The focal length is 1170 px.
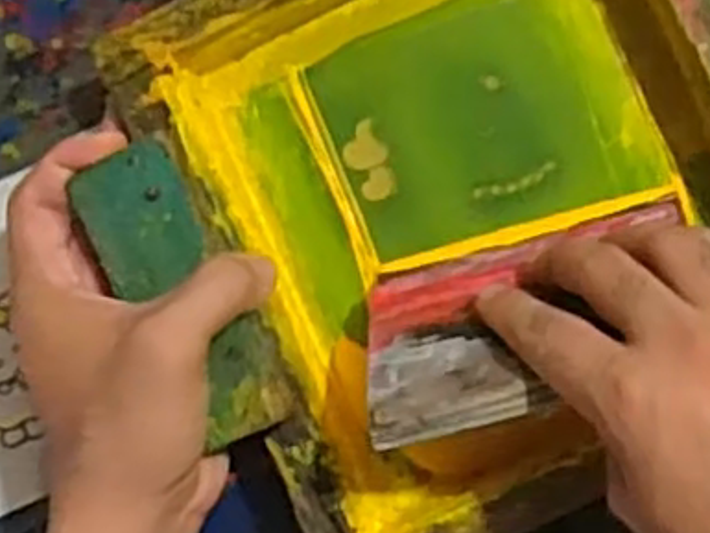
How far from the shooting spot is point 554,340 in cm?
37.2

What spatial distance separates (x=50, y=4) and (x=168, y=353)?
205 mm

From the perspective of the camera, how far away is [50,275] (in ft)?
1.447

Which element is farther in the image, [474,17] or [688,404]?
[474,17]

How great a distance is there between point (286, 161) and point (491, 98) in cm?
9.2

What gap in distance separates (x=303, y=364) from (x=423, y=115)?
11.6 cm

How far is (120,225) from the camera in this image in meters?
0.455

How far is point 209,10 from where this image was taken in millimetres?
468

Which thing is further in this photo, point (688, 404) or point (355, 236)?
point (355, 236)

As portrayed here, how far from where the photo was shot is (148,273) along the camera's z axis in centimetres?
45.3

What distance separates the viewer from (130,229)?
0.455 m

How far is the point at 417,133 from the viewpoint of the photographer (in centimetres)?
49.7

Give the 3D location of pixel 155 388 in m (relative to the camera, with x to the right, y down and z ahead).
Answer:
(-0.067, 0.041, 0.411)

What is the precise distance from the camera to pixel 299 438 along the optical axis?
46.6cm

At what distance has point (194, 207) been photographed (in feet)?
1.477

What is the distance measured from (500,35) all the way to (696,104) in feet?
0.286

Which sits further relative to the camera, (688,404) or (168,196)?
(168,196)

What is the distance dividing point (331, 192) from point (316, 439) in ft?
0.349

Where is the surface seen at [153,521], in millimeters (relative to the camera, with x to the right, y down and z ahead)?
(-69, 88, 421)

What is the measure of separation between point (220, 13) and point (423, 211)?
11.6 cm

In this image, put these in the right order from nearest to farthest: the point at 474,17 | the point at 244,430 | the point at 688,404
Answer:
the point at 688,404 → the point at 244,430 → the point at 474,17

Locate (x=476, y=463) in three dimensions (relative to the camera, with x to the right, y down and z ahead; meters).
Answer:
(0.052, 0.084, 0.498)

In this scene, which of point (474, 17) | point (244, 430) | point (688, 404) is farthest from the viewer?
point (474, 17)
